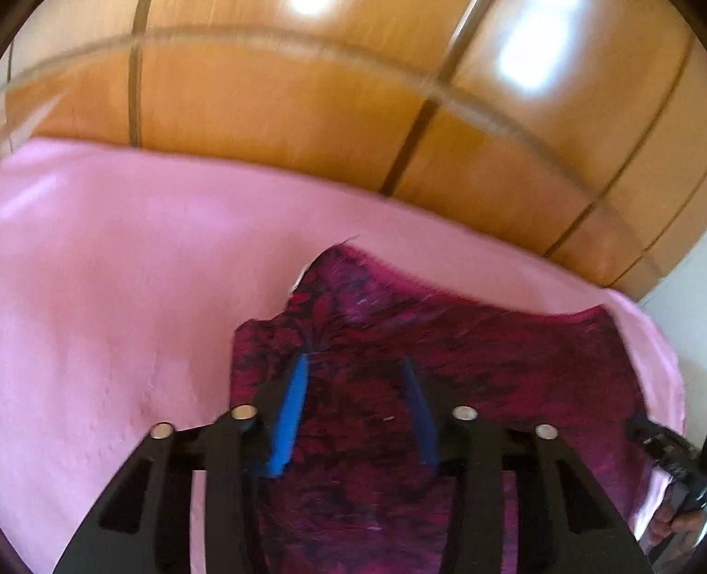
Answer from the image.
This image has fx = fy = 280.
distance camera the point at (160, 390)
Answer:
13.3 cm
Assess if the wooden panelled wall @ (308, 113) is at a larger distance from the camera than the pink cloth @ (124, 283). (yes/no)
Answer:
Yes
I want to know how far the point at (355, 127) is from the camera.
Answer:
31.4 cm
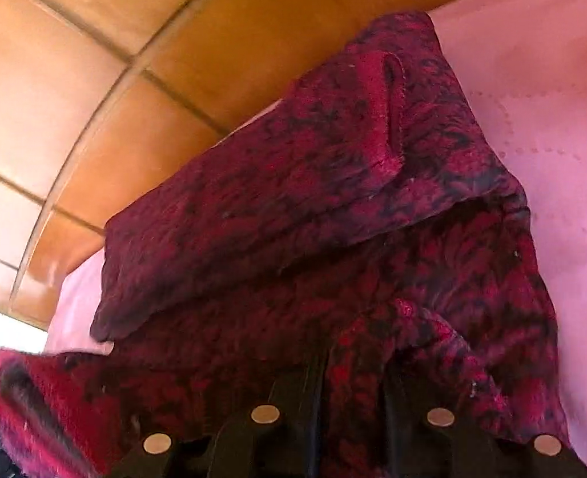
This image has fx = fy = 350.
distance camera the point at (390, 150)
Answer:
13.3 cm
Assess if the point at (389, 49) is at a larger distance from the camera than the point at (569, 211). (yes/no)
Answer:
Yes
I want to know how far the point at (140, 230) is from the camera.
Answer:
28.0 cm
